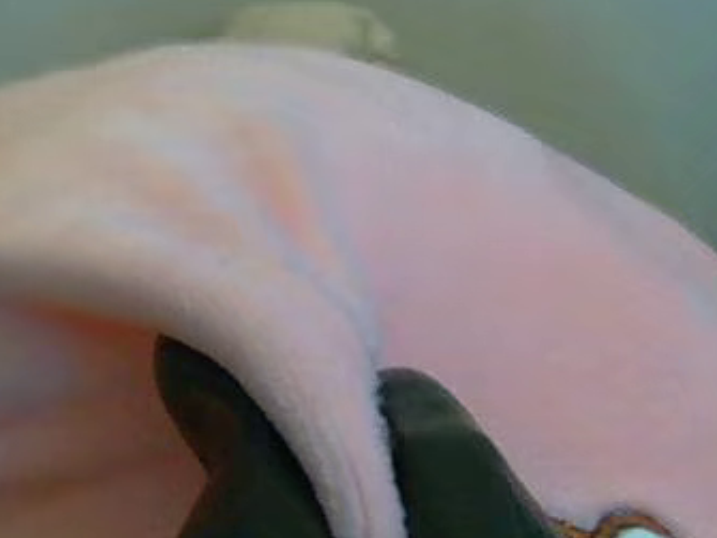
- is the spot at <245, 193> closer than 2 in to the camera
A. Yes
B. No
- B. No
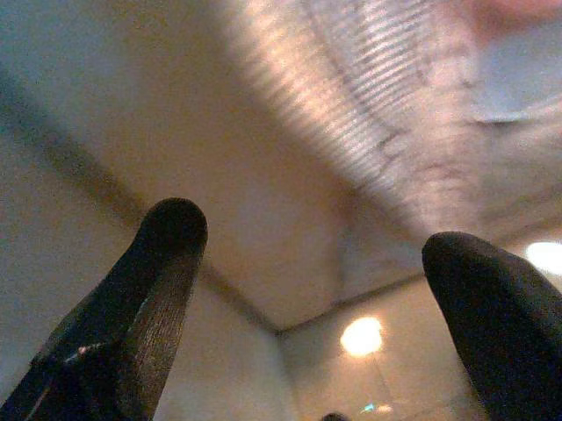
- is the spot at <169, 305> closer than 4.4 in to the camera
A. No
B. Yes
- B. Yes
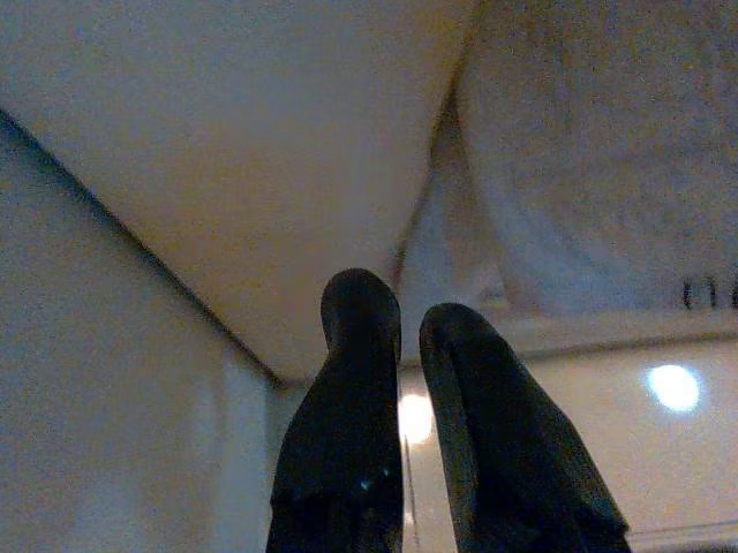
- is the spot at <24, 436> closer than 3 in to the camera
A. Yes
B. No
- B. No
